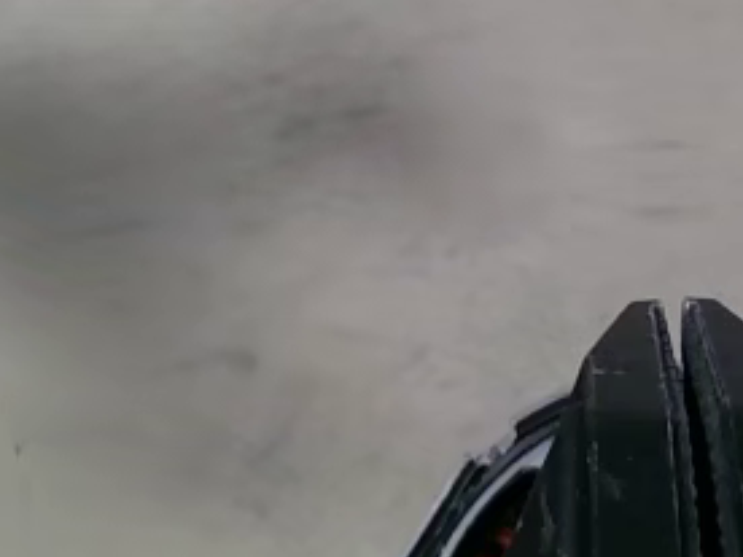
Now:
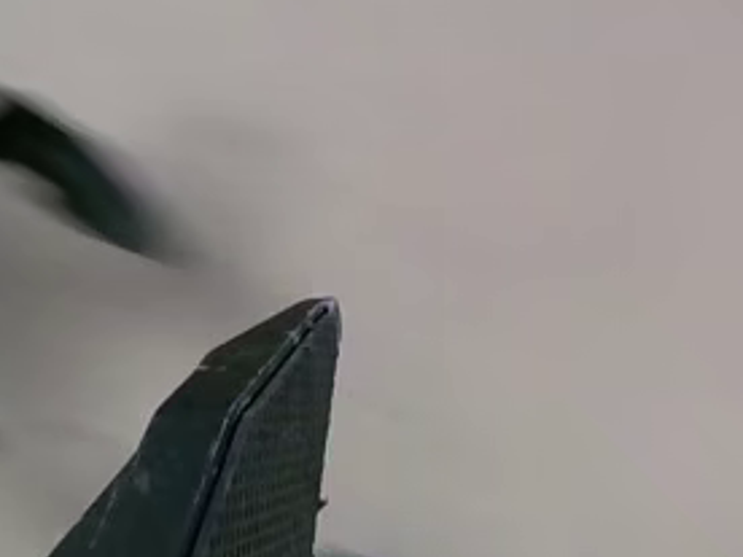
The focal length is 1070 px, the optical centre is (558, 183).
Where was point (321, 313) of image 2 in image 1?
on the gripper
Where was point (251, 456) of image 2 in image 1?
on the gripper
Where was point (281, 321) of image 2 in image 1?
on the gripper
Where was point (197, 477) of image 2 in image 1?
on the gripper
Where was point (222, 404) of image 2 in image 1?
on the gripper
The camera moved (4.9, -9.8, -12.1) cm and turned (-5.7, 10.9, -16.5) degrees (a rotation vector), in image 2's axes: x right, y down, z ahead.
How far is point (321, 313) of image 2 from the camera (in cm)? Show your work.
Same point in image 1: it moves with the camera, so can't triangulate
Depth by eye ≈ 10.4 cm
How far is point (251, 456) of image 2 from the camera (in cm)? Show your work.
Same point in image 1: it moves with the camera, so can't triangulate
Depth by eye ≈ 7.9 cm
